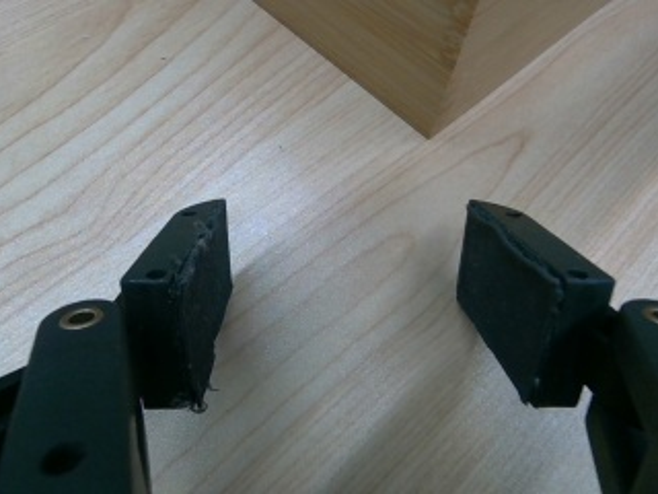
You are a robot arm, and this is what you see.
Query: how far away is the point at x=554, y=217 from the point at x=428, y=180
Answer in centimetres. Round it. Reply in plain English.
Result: Measured in 3D, the distance from the point at x=428, y=180 to the point at x=554, y=217 is 3 centimetres.
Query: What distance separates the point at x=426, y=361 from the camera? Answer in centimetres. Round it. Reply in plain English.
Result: From the lens, the point at x=426, y=361 is about 10 centimetres away.
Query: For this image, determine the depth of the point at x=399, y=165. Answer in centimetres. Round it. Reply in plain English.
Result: From where the picture was taken, the point at x=399, y=165 is about 12 centimetres away.
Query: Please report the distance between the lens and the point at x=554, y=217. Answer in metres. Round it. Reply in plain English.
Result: The camera is separated from the point at x=554, y=217 by 0.12 metres.
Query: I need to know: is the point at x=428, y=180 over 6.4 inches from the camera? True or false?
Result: false
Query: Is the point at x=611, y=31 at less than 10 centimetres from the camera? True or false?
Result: false
